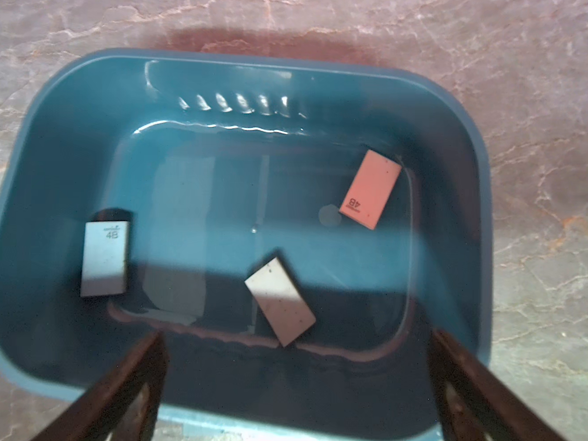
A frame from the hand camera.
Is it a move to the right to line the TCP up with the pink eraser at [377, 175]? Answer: Yes
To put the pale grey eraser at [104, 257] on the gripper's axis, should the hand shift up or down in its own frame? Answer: down
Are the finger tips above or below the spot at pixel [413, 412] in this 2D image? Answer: Above
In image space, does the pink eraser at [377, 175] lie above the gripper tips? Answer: Yes
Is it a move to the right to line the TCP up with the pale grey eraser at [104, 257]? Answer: No
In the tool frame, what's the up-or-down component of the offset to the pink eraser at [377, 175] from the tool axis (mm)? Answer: up: 2
